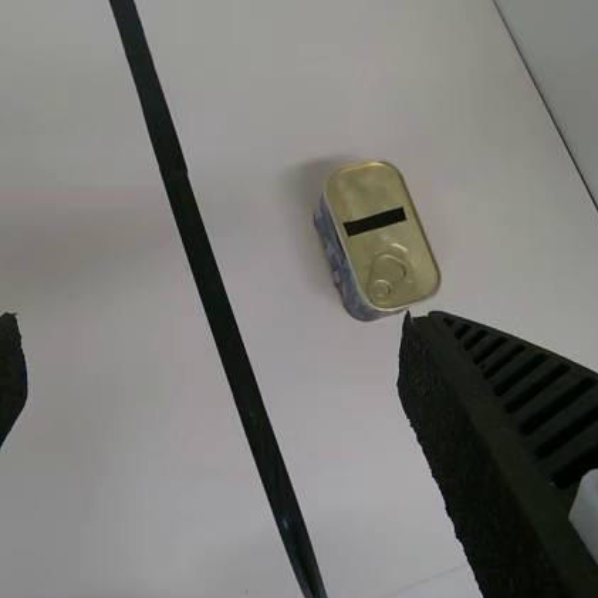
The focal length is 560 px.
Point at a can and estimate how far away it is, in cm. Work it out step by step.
Location: (384, 266)
Edge pixels: (344, 167), (400, 311)
Size in pixels = √((400 - 344)² + (311 - 167)²) = 155 px
Physical size ≈ 10.2 cm
Distance from the camera = focal length · physical size / size in pixels = 560 · 10.2 / 155 = 36.9 cm
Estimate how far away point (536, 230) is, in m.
0.427
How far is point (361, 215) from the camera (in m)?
0.365
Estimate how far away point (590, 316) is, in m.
0.413
